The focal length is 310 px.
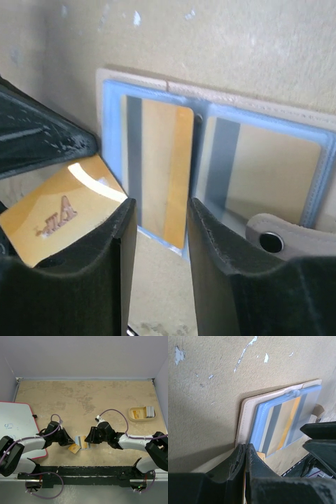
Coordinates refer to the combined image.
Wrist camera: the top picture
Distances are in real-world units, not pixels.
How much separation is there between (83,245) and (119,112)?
4.88 inches

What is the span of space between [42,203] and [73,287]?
18.8 centimetres

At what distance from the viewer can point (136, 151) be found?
0.195 meters

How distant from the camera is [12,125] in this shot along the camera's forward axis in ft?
0.613

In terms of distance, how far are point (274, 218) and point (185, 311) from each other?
11.0cm

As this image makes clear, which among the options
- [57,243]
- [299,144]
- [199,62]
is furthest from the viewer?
[57,243]

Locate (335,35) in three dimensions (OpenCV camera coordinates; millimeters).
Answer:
(64, -51, 117)

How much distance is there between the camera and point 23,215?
0.217 m

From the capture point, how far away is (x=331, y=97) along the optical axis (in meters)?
0.122

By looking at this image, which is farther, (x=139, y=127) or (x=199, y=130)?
(x=139, y=127)

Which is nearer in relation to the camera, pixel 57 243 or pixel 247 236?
pixel 247 236

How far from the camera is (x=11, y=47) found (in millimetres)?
267

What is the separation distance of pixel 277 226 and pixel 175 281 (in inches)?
3.93

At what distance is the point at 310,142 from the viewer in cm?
12.9

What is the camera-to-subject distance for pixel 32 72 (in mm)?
255

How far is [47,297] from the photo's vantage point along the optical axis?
0.140 ft

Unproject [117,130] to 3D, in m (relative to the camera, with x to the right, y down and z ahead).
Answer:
(-0.033, -0.025, 0.200)
